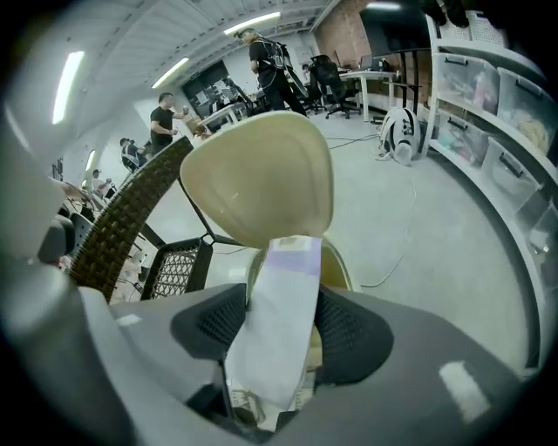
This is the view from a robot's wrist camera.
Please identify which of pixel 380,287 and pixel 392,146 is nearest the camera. pixel 380,287
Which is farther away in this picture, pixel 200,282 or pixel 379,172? pixel 379,172
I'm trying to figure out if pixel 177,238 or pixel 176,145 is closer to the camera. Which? pixel 176,145
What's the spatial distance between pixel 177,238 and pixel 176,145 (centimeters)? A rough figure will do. approx. 139 centimetres
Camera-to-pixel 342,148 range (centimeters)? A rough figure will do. approx. 118 centimetres
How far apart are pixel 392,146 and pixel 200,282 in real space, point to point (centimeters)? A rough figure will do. approx. 153 centimetres
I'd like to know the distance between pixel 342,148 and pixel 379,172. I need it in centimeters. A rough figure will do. approx. 52 centimetres
